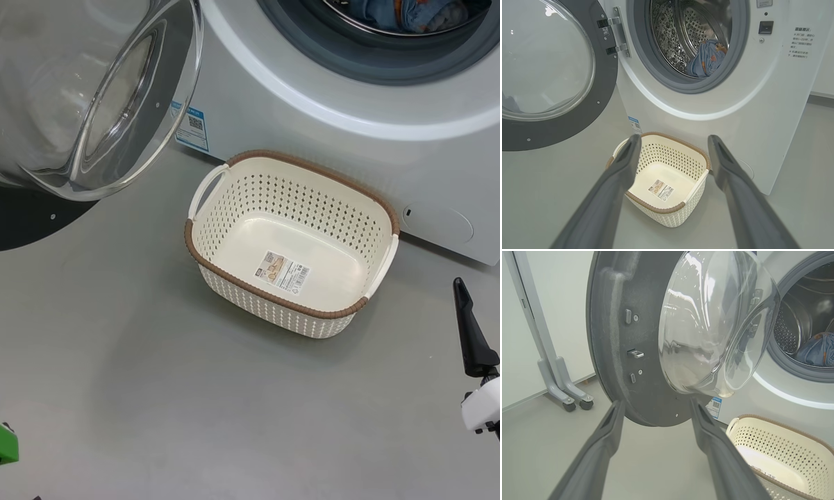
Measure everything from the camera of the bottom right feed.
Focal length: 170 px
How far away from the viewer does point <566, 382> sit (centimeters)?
Somewhere near 84.7cm.
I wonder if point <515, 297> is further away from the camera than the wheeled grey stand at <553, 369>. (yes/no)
No
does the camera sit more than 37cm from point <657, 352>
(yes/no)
No
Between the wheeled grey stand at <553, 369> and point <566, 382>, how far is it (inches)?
approx 3.7in
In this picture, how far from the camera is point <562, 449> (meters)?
It's roughly 0.579m from the lens.
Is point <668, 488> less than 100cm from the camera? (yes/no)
Yes
